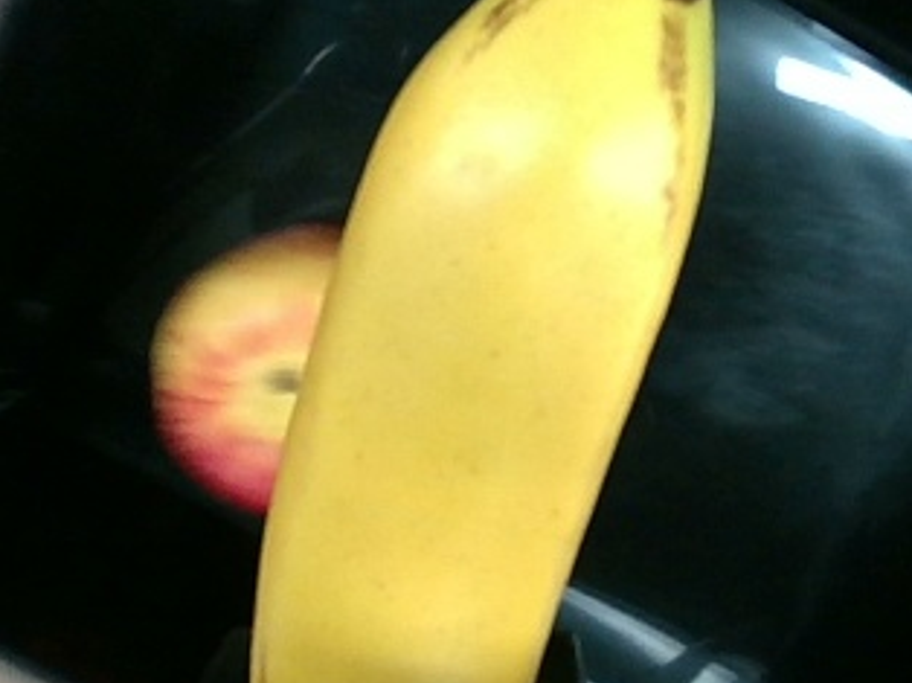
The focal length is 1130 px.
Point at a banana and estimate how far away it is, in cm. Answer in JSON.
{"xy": [527, 196], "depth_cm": 12.1}
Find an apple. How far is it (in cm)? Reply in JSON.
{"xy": [230, 347], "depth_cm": 26.7}
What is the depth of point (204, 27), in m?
0.317
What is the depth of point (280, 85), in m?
0.319
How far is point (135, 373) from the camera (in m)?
0.341
